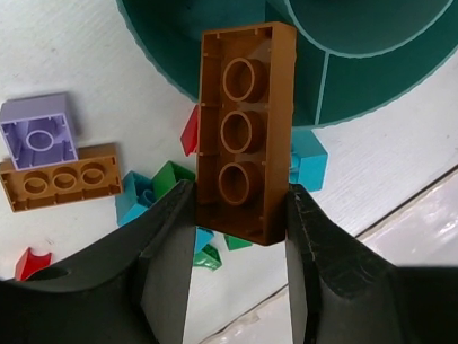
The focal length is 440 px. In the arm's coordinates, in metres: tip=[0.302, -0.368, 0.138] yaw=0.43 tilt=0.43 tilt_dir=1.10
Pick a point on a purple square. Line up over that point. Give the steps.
Purple square: pixel (35, 124)
Going straight down, the gripper lands at: (240, 192)
Gap right in the picture: about -0.076 m
Gap up in the picture: about -0.024 m, after correcting for the viewing angle (in raw pixels, the point is above the landing spot)
Picture right, in the arm's axes = (cos(yaw), sin(yaw)) = (cos(0.43), sin(0.43)) = (0.909, 0.417)
Picture up, in the arm's axes = (-sin(yaw), cos(yaw)) = (-0.417, 0.909)
Move = gap right * picture right + gap up * picture up = -0.076 * (0.909, 0.417) + (-0.024) * (-0.417, 0.909) = (-0.059, -0.054) m
New position = tip + move = (0.302, -0.368) + (-0.059, -0.054) = (0.243, -0.422) m
Distance to move = sqrt((-0.059)^2 + (-0.054)^2) = 0.080 m
Already lined up (within 0.02 m)? 0.080 >= 0.02, so no
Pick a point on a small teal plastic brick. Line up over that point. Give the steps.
Small teal plastic brick: pixel (308, 156)
Going straight down, the gripper lands at: (240, 192)
Gap right in the picture: about 0.075 m
Gap up in the picture: about -0.072 m, after correcting for the viewing angle (in raw pixels, the point is above the landing spot)
Picture right, in the arm's axes = (cos(yaw), sin(yaw)) = (cos(0.43), sin(0.43)) = (0.909, 0.417)
Picture up, in the arm's axes = (-sin(yaw), cos(yaw)) = (-0.417, 0.909)
Move = gap right * picture right + gap up * picture up = 0.075 * (0.909, 0.417) + (-0.072) * (-0.417, 0.909) = (0.098, -0.034) m
New position = tip + move = (0.302, -0.368) + (0.098, -0.034) = (0.400, -0.402) m
Distance to move = sqrt(0.098^2 + (-0.034)^2) = 0.104 m
Already lined up (within 0.02 m)? 0.104 >= 0.02, so no
